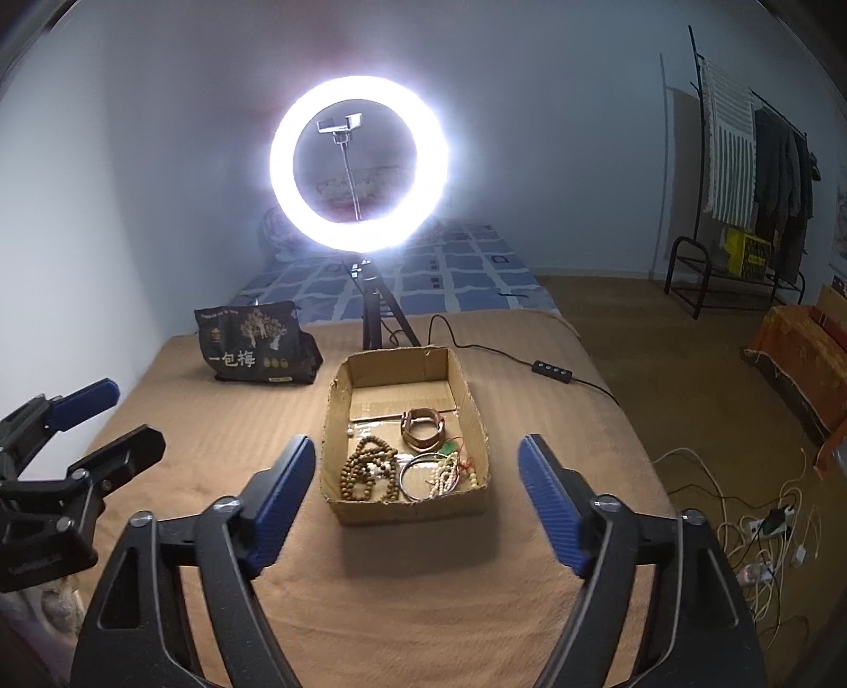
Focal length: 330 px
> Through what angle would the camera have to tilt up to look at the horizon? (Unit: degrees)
31 degrees
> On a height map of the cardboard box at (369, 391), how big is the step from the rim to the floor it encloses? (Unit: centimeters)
5.5 centimetres
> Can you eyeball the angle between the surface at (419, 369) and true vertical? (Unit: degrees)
8 degrees
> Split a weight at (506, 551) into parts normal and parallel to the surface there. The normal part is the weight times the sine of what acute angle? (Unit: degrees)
90 degrees
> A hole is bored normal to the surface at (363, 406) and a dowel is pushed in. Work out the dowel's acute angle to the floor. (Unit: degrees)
86 degrees
